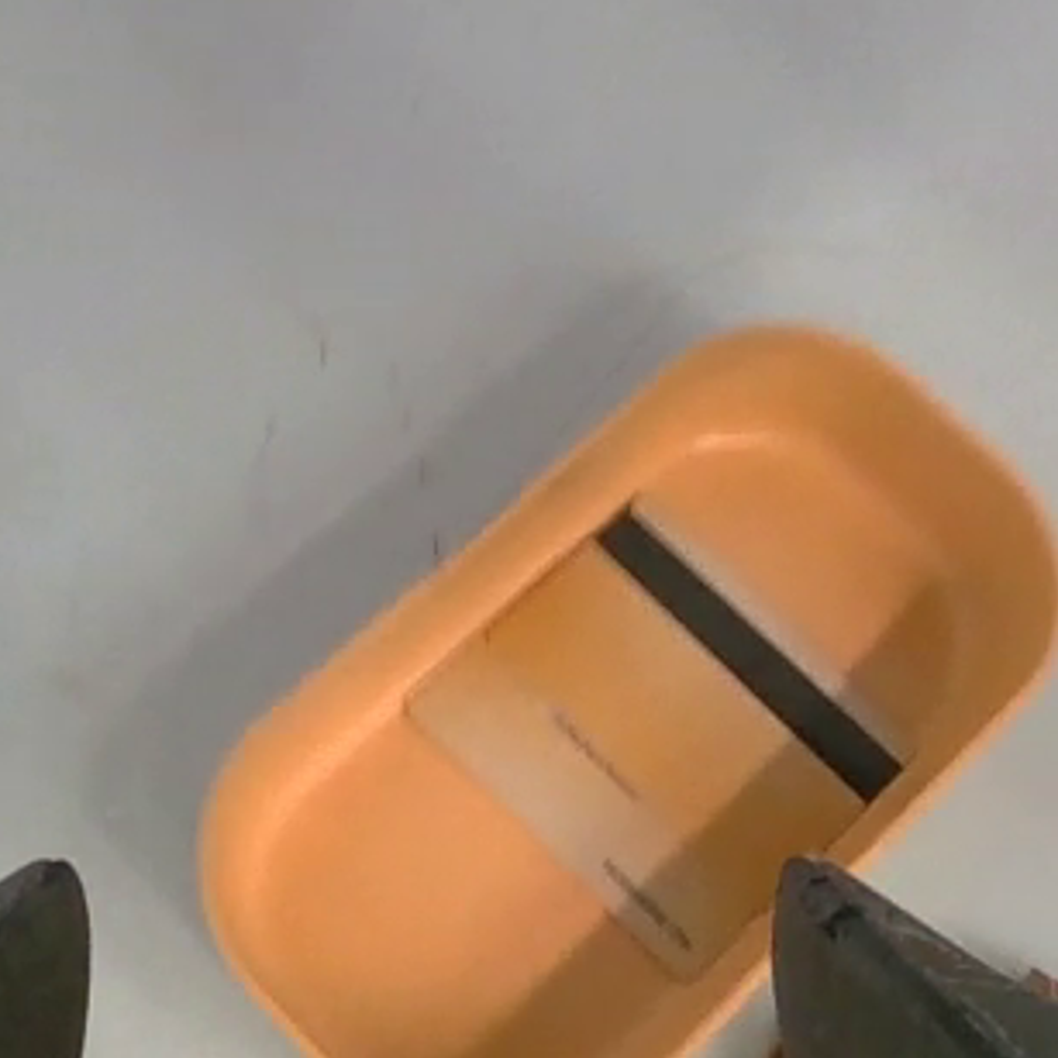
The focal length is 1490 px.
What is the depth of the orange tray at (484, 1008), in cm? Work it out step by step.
Actual size ~ 19.4 cm
Edge pixels: (309, 1055), (950, 414)
Apparent size = sqrt((950 - 309)**2 + (1055 - 414)**2) = 907 px
Depth = focal length * actual size / apparent size = 1490 * 19.4 / 907 = 31.9 cm
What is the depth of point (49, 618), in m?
0.34
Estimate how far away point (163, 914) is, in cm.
31.6
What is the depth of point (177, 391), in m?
0.35
